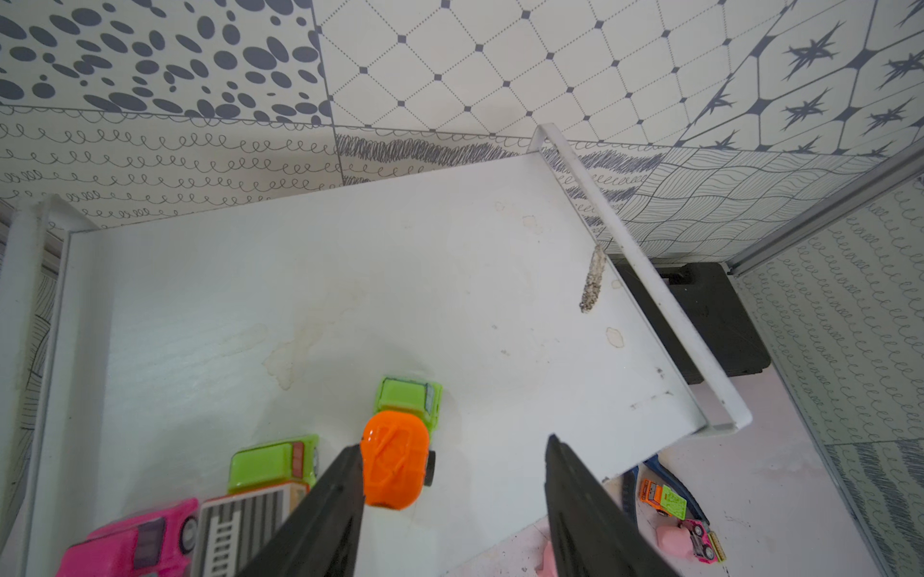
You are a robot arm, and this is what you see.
I want to touch the pink car at pixel (146, 544). How should I move, in my own frame?
A. 10 cm to the right / 3 cm down / 1 cm back
B. 10 cm to the right / 3 cm up / 1 cm back
C. 10 cm to the left / 3 cm up / 1 cm back
D. 10 cm to the left / 3 cm down / 1 cm back
=> D.
